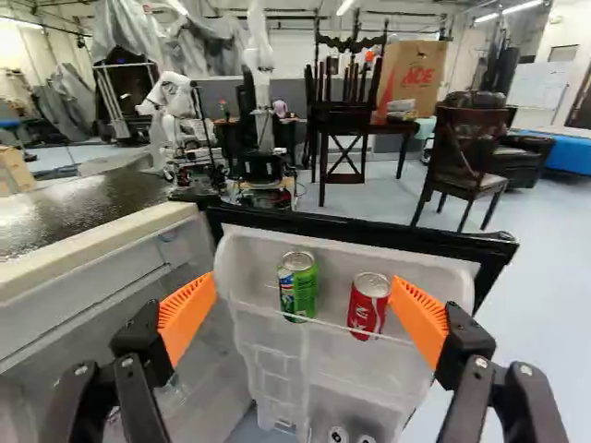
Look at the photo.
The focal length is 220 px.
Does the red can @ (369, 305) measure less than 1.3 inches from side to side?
Nope.
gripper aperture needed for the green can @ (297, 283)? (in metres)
About 0.059 metres, judging by the image.
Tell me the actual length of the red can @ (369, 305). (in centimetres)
I make the red can @ (369, 305) about 10.8 centimetres.
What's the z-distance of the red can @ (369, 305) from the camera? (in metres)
I'd say 0.301 metres.
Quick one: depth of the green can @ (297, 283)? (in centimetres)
Around 32.7 centimetres.
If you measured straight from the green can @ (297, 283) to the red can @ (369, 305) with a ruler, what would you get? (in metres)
0.105 metres
